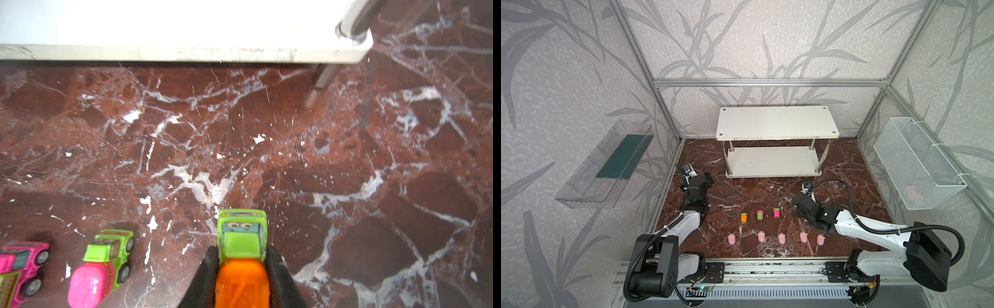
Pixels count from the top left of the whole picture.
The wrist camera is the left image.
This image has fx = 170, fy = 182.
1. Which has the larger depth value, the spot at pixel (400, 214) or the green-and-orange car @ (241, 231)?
spot at pixel (400, 214)
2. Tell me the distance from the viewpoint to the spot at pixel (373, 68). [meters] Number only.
0.240
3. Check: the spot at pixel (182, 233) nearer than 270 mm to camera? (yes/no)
Yes.
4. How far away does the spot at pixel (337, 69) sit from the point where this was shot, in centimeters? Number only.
20.1
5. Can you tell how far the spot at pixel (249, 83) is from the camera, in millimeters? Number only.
229
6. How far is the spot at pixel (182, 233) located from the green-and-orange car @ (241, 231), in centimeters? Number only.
11.1
